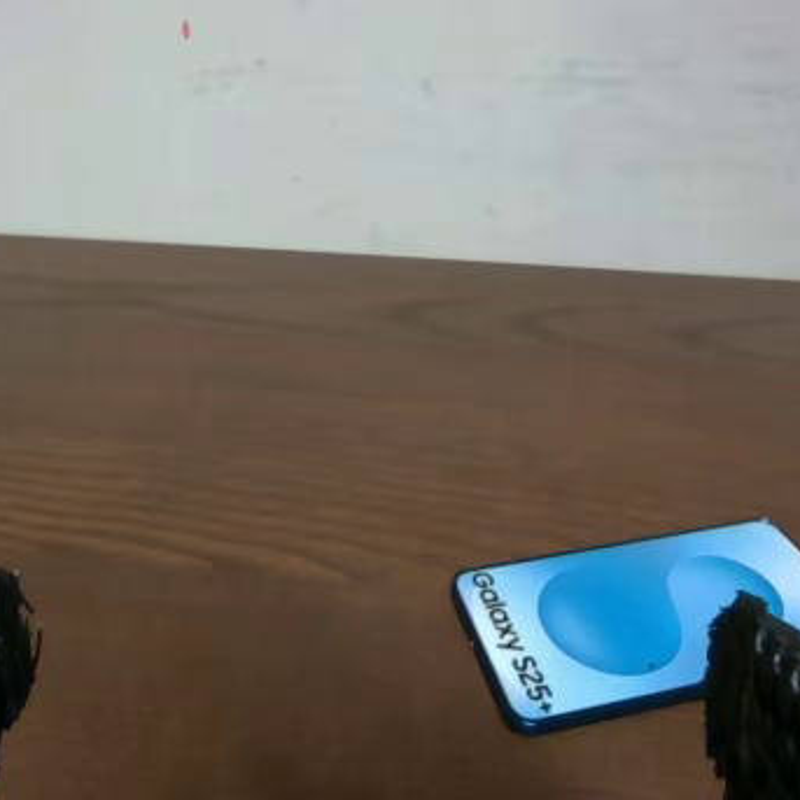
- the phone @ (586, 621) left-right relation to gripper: right
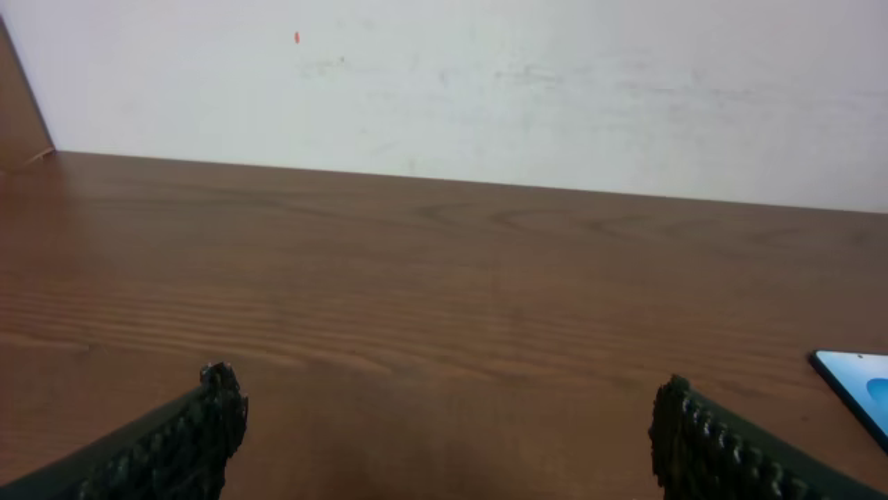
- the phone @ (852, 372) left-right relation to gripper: right
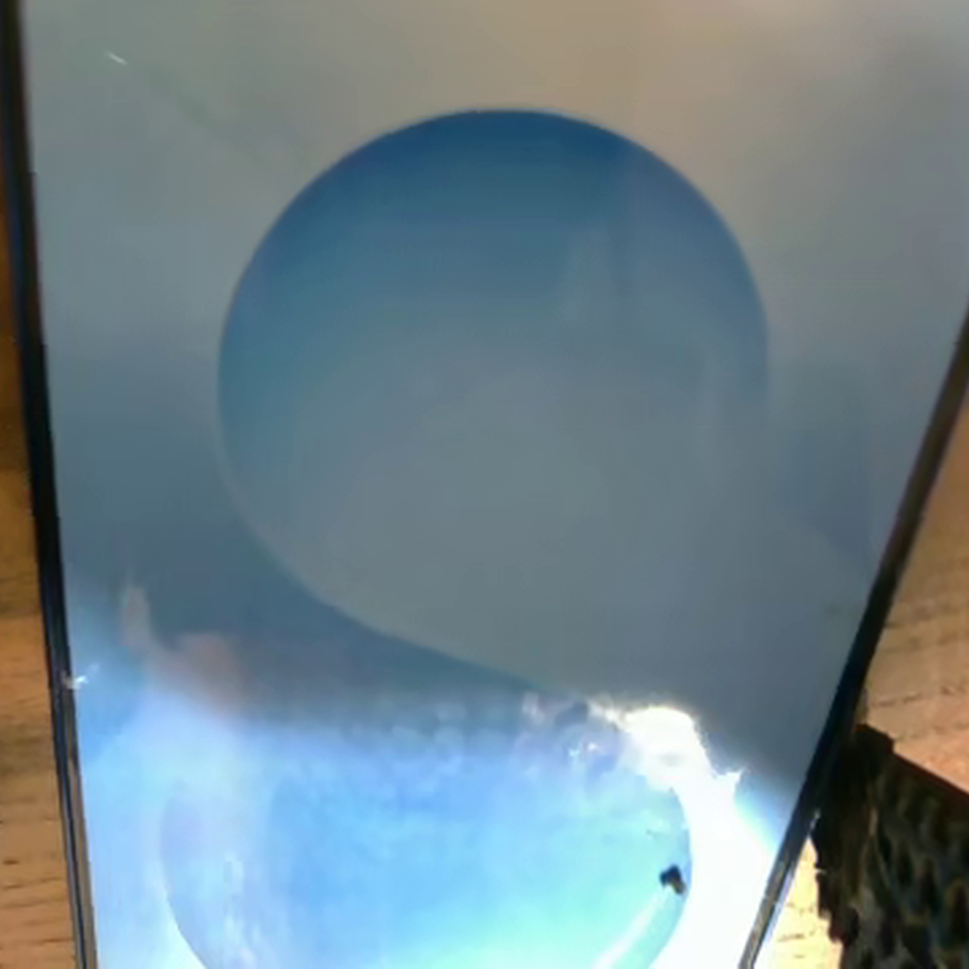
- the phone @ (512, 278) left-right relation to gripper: right
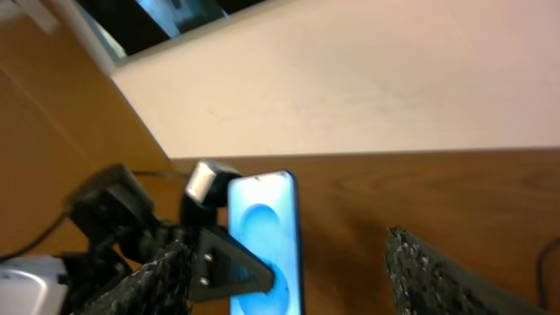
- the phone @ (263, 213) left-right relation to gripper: left
